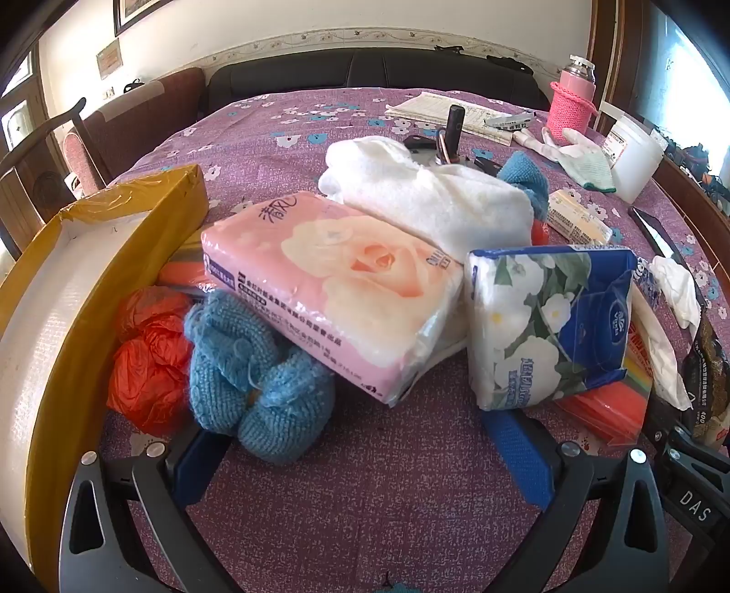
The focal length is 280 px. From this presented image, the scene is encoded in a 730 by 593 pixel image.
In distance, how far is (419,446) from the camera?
0.328ft

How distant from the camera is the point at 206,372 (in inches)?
2.81

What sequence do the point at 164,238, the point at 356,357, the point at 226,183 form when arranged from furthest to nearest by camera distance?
the point at 226,183
the point at 164,238
the point at 356,357

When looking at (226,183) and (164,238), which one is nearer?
(164,238)

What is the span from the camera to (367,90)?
0.458 m

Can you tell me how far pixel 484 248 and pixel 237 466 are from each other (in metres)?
0.127

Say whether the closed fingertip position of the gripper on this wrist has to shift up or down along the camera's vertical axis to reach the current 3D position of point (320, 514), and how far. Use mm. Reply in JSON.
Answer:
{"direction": "down", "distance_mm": 43}

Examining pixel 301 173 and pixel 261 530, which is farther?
pixel 301 173

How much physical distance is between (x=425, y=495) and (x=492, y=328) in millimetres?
68

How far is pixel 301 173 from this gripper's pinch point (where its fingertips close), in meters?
0.185

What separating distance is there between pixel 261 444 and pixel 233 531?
0.170 feet

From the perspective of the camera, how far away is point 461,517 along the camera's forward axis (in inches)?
3.18

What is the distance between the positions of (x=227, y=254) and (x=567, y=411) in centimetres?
15.5

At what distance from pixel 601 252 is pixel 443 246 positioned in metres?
0.061

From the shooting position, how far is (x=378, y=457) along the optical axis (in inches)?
3.84

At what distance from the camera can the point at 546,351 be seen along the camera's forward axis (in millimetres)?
75

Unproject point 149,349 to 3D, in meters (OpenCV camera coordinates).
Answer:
(-0.088, 0.018, 0.090)

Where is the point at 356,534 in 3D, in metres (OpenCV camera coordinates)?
(-0.003, 0.084, 0.079)

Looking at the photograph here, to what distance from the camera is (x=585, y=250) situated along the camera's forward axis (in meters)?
0.072

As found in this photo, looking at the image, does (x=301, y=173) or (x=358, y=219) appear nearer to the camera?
(x=358, y=219)

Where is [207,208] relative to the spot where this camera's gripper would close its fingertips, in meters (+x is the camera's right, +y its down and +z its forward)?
(-0.121, -0.112, 0.055)

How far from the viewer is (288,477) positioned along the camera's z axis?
9.2 cm

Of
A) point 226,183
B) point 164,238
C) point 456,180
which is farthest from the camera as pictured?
point 226,183

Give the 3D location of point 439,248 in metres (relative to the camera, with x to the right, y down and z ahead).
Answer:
(0.026, -0.020, 0.093)

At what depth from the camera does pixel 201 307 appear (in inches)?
3.07

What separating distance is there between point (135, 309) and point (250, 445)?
8.4 centimetres

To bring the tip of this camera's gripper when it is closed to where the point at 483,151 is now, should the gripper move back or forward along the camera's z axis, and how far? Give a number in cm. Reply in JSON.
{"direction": "forward", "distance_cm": 13.8}
